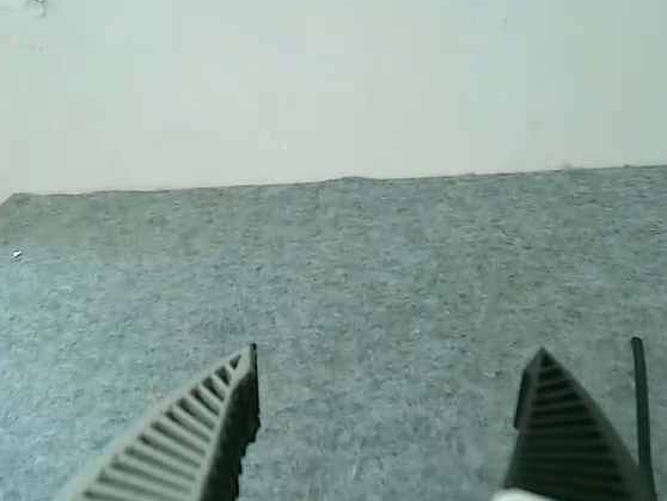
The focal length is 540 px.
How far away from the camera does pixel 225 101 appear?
1.568ft

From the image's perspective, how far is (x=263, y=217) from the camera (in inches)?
18.70

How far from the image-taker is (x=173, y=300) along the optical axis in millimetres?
404

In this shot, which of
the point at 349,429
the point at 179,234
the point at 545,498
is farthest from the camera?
the point at 179,234

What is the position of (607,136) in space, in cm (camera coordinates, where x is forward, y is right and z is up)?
(44.4, 21.9, 9.1)

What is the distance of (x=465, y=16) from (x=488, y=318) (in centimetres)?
22.5

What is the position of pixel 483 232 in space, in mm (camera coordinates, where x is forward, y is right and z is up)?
(416, 114, 14)

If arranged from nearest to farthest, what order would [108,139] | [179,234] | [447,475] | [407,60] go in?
[447,475] < [407,60] < [179,234] < [108,139]

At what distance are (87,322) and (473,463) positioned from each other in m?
0.289

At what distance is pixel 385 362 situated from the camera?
330mm

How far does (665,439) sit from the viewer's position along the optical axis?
269mm

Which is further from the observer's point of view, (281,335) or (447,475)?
(281,335)

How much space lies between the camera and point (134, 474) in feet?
0.272

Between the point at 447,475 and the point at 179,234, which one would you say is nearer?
the point at 447,475

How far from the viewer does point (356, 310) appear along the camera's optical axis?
1.209 ft

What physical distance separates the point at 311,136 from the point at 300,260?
0.127 meters

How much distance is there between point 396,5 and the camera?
0.412 m

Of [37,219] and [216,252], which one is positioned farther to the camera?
[37,219]

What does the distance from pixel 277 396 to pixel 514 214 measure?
235 mm

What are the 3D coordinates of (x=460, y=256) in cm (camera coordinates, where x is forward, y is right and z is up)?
(39.7, 9.3, -0.4)

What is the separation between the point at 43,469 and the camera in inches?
11.90

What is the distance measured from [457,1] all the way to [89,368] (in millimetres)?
369

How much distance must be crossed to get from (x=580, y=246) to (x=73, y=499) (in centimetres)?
37.7
